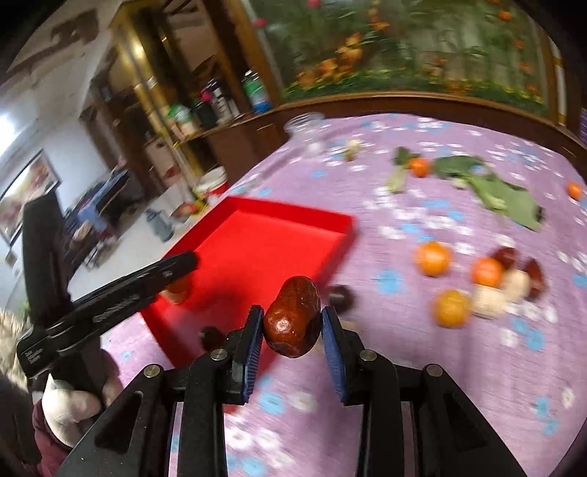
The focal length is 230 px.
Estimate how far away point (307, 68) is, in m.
1.02
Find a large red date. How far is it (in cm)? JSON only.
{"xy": [292, 316], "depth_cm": 10.3}
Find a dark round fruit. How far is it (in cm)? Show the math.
Pixel: (339, 296)
Endpoints: (329, 287), (351, 309)
Size in the image = sqrt((351 - 329)^2 + (309 - 287)^2) = 31 px
Real size ≈ 2.8 cm
Distance = focal length * real size / size in the image = 230 * 2.8 / 31 = 20.8 cm
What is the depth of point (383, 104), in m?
0.94
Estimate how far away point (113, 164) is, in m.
3.15
